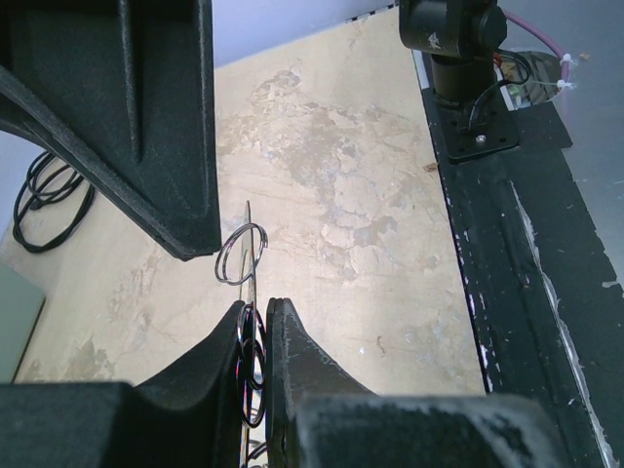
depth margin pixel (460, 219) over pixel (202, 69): 30.1 centimetres
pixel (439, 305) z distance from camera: 38.6 centimetres
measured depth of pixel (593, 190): 38.8 centimetres
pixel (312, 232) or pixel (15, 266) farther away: pixel (15, 266)
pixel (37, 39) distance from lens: 11.3 centimetres
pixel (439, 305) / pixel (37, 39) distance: 35.5 centimetres
